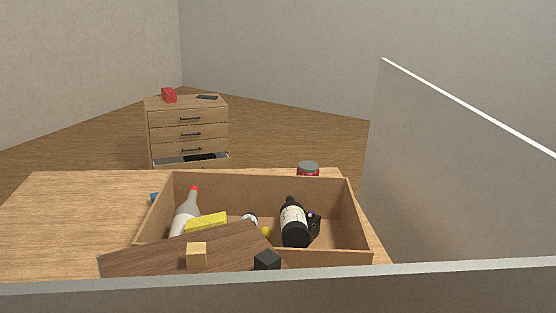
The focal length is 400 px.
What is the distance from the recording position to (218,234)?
0.861 m

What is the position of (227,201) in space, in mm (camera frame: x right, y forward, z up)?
(-174, 1381, -156)

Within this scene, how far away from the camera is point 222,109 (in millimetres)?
2729

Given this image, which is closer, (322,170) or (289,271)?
(289,271)

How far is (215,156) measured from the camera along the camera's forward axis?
295.2cm

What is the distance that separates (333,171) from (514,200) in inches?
36.63

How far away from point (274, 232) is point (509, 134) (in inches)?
29.62

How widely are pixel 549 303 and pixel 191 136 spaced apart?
94.46 inches

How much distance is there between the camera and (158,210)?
118.2cm

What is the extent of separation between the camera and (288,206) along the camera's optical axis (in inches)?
46.92

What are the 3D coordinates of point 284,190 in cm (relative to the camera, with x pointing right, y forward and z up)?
(2.1, 136.3, -11.8)

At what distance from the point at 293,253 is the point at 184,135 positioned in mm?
1851

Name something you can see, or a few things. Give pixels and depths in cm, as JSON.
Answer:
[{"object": "bottle", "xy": [294, 225], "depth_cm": 106.2}, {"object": "sponge", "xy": [205, 221], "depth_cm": 109.1}, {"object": "cube", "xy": [267, 261], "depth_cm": 73.3}]

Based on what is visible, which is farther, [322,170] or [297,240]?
[322,170]

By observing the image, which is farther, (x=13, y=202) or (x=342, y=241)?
(x=13, y=202)

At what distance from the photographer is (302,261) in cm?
100.1

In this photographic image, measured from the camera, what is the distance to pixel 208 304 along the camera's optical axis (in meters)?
0.490

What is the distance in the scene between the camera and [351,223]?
4.038 ft
